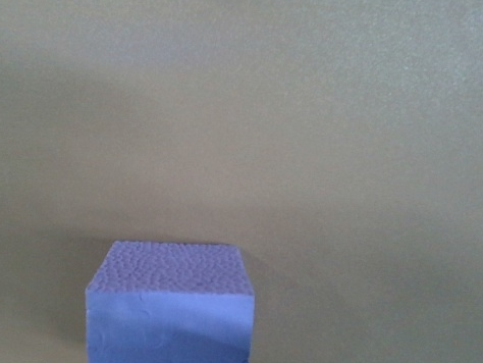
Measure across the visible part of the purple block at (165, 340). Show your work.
Real size ≈ 5.7 cm
Opposite edges: (86, 337), (251, 345)
Apparent size = sqrt((251 - 86)^2 + (345 - 337)^2) = 165 px
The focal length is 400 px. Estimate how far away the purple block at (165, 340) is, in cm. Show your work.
Depth = focal length * real size / apparent size = 400 * 5.7 / 165 = 13.8 cm
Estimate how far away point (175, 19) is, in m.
0.151
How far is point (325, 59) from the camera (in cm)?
15.4
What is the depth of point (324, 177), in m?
0.173
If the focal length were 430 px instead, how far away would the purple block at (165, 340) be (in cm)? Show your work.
Depth = focal length * real size / apparent size = 430 * 5.7 / 165 = 14.9 cm
